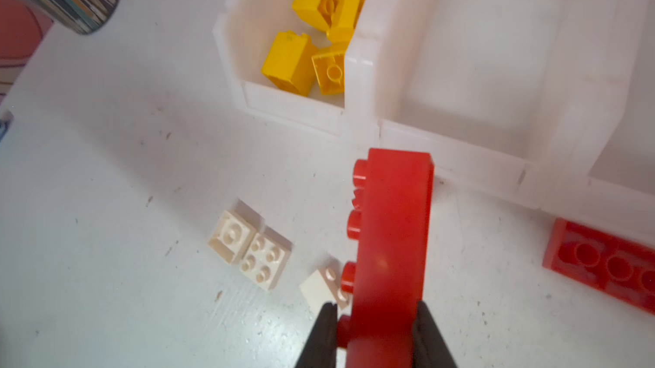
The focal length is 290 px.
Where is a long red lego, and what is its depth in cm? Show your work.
Location: (646, 277)
Opposite edges: (612, 295), (633, 242)
Size in the image = sqrt((633 - 612)**2 + (295 - 242)**2) = 57 px
Real size ~ 3.1 cm
Distance from the camera = focal length * real size / size in the image = 290 * 3.1 / 57 = 15.8 cm
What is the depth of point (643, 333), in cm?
17.1
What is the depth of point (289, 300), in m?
0.232
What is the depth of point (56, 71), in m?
0.388
